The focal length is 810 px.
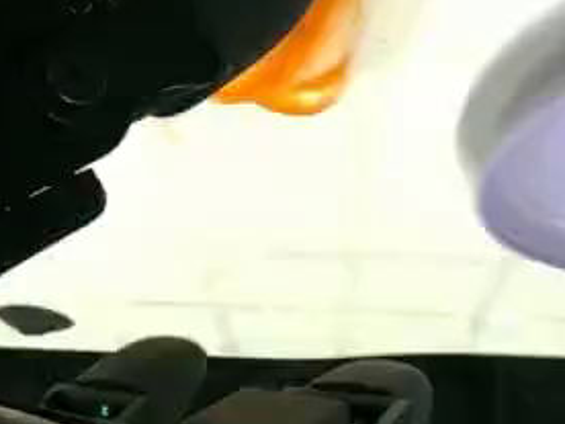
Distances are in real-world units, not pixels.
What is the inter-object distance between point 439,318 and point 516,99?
247mm

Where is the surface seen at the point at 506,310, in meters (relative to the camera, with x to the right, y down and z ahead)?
(0.142, 0.063, 0.507)

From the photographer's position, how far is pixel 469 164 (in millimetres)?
357

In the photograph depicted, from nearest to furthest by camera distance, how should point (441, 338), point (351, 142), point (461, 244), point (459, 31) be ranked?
point (459, 31) → point (351, 142) → point (461, 244) → point (441, 338)

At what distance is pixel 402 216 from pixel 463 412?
53.5 cm

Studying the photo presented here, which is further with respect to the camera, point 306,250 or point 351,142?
point 306,250

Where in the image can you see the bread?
[332,31]

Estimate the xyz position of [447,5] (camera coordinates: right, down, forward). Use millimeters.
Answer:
(53, -66, 269)

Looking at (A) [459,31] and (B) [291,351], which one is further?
(B) [291,351]

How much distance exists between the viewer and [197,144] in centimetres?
35.2

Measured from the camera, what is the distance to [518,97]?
12.08 inches

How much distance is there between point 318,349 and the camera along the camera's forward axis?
1.948ft

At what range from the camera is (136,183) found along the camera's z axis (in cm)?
38.6

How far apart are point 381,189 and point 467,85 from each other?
84mm

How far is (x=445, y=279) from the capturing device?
47.0 centimetres

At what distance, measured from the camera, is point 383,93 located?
0.313 meters

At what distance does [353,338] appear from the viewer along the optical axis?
569 millimetres

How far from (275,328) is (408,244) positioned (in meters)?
0.156
